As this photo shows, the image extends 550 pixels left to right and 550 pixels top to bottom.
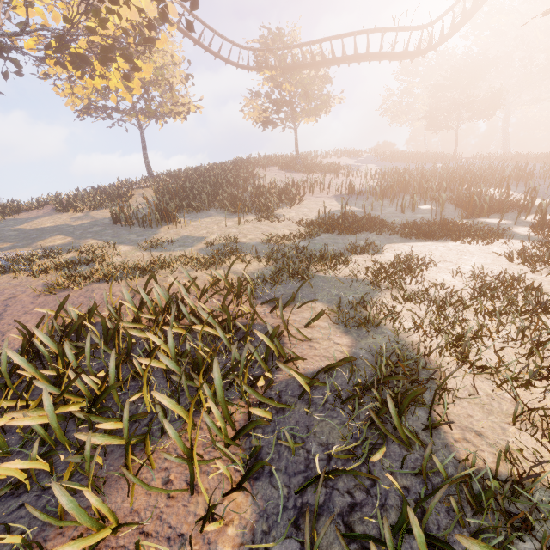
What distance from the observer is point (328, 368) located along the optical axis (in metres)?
3.93

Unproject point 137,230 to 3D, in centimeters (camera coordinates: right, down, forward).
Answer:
(-684, -221, 1373)

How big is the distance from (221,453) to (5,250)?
46.6 feet

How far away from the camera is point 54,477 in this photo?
267 centimetres

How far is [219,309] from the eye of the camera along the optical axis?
5.41 m

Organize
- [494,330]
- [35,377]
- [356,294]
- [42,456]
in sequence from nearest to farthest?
[42,456] < [35,377] < [494,330] < [356,294]

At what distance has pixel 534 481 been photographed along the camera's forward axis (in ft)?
7.72

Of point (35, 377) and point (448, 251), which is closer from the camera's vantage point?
point (35, 377)

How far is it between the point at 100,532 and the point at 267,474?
1381 millimetres

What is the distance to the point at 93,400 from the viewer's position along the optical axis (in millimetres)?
3490

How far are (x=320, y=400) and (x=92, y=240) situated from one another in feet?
42.9

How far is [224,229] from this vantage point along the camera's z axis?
1307cm

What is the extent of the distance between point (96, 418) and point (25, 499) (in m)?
0.78

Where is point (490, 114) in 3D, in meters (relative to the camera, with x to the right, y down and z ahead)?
(27.86, -20.74, 35.59)

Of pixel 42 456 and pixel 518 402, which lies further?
pixel 518 402

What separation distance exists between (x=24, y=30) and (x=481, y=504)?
1662cm

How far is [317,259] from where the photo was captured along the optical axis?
8320mm

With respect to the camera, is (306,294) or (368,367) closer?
(368,367)

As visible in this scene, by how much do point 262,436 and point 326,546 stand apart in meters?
1.05

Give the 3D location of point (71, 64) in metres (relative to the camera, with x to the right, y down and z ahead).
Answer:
(-9.16, -9.51, 12.40)

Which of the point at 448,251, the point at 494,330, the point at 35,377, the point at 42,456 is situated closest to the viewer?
the point at 42,456

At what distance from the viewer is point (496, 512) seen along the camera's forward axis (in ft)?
7.29

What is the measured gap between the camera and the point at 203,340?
4926mm
